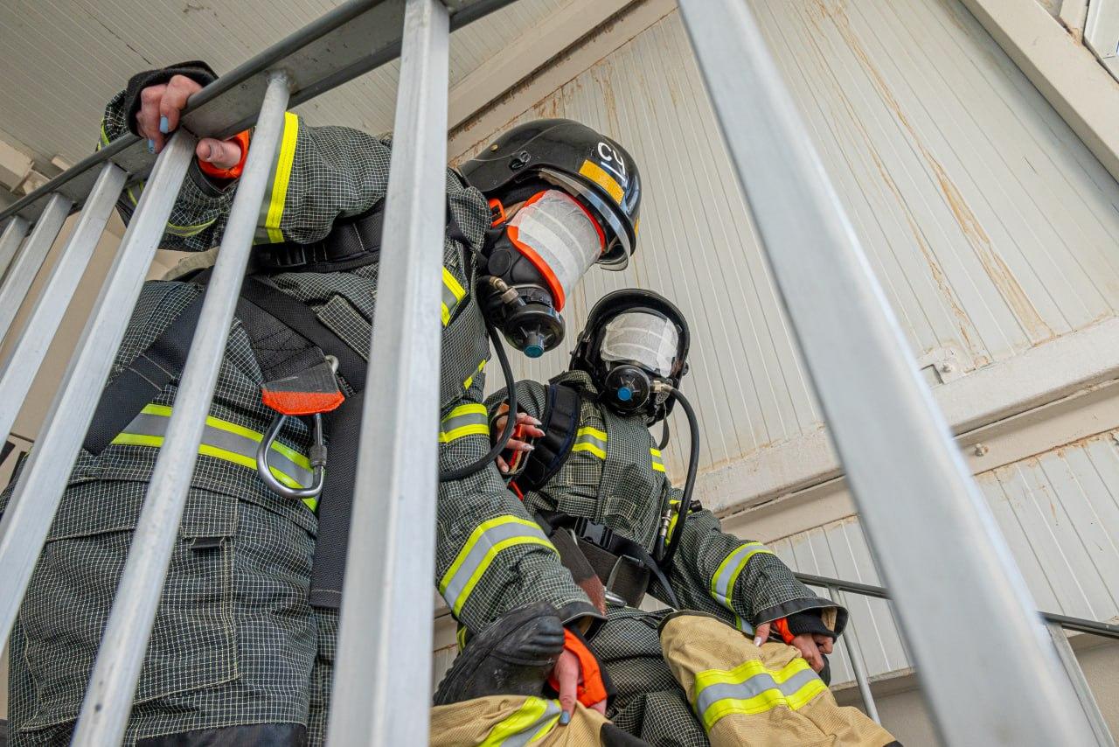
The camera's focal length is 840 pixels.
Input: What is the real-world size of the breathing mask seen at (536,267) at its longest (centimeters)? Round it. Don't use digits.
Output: Twenty-eight centimetres
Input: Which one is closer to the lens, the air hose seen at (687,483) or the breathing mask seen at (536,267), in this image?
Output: The breathing mask
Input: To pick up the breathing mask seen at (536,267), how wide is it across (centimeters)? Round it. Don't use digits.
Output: Seventeen centimetres
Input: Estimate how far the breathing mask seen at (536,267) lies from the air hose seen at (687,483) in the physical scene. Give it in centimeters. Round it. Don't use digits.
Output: Fifty-nine centimetres
